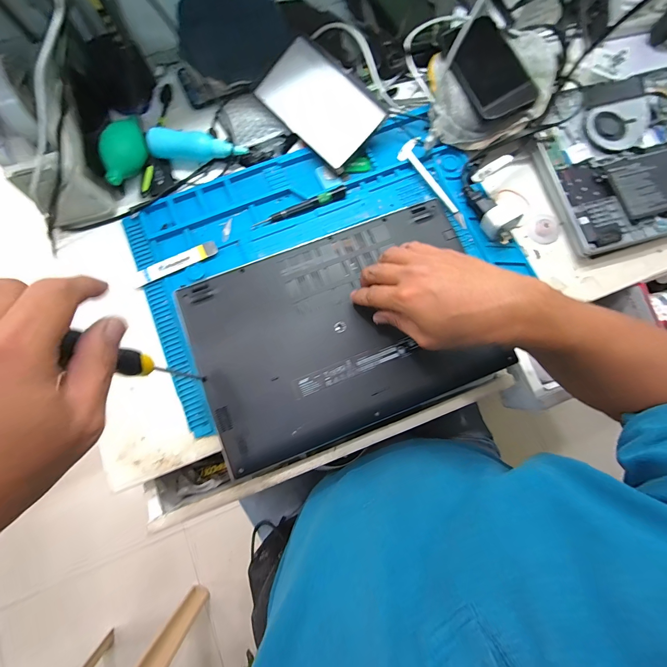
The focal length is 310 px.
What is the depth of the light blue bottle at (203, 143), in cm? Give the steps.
Edge pixels: (146, 141), (248, 152)
Real size across the view ~ 14.1 cm
Size in pixels = sqrt((248 - 146)**2 + (152 - 141)**2) = 103 px
Depth = focal length * real size / size in pixels = 310 * 14.1 / 103 = 42.4 cm
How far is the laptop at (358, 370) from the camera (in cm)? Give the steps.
Edge pixels: (224, 459), (514, 353)
Real size across the view ~ 37.2 cm
Size in pixels = sqrt((514 - 224)**2 + (459 - 353)**2) = 309 px
Depth = focal length * real size / size in pixels = 310 * 37.2 / 309 = 37.3 cm
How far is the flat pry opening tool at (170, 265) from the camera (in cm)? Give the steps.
Edge pixels: (134, 282), (216, 246)
Real size across the view ~ 11.7 cm
Size in pixels = sqrt((216 - 134)**2 + (282 - 246)**2) = 90 px
Depth = focal length * real size / size in pixels = 310 * 11.7 / 90 = 40.3 cm
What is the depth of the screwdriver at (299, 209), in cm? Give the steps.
Edge pixels: (253, 228), (346, 189)
Real size across the view ~ 13.4 cm
Size in pixels = sqrt((346 - 253)**2 + (228 - 189)**2) = 101 px
Depth = focal length * real size / size in pixels = 310 * 13.4 / 101 = 41.1 cm
